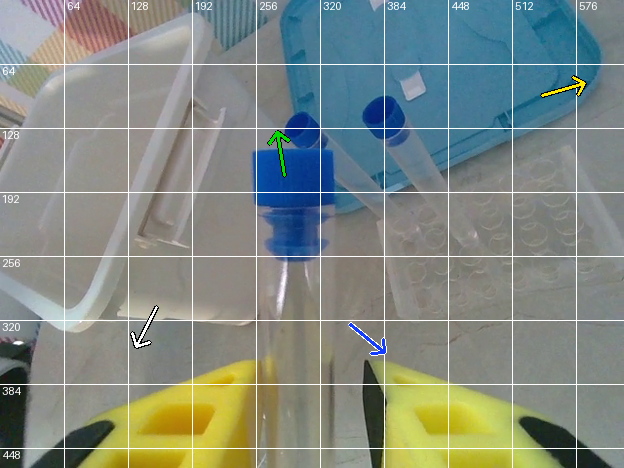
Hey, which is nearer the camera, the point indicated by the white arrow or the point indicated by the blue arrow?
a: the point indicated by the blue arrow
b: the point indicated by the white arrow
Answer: a
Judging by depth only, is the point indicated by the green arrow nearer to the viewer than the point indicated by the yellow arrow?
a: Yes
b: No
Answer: b
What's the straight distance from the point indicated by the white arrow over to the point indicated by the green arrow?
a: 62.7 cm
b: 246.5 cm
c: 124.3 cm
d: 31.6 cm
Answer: d
